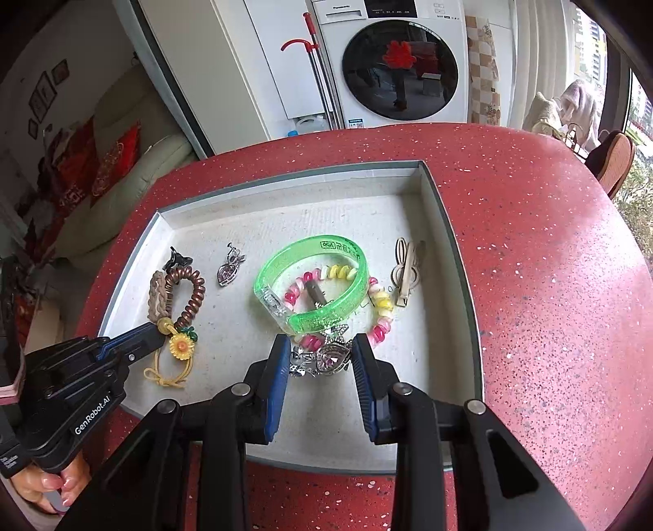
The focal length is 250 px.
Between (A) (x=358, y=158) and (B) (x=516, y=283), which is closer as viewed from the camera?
(B) (x=516, y=283)

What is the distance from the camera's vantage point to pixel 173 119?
2.973 ft

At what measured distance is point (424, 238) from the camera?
6.99 inches

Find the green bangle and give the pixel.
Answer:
[318, 281]

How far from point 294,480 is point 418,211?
0.712 feet

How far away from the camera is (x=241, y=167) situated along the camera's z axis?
324 mm

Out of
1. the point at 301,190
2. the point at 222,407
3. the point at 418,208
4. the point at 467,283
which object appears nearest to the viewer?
the point at 222,407

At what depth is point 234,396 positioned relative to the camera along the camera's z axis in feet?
0.239

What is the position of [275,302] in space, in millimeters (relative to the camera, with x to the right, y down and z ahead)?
(-27, 15, 153)

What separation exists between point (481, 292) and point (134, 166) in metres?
1.173

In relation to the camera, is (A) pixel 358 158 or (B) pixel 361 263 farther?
(A) pixel 358 158

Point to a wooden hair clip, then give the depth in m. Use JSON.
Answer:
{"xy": [405, 269], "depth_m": 0.166}

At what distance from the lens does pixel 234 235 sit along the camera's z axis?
233 mm

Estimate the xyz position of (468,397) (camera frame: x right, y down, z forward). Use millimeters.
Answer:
(73, 59, 98)

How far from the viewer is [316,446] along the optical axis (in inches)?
4.76

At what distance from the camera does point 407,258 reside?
17.1cm

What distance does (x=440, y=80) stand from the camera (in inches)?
28.65

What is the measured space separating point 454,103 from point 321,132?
3.193 feet

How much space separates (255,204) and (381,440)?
0.228 m

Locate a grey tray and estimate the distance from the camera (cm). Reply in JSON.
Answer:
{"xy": [456, 261], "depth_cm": 12.9}

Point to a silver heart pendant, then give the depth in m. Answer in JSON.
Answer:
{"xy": [229, 269], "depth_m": 0.200}
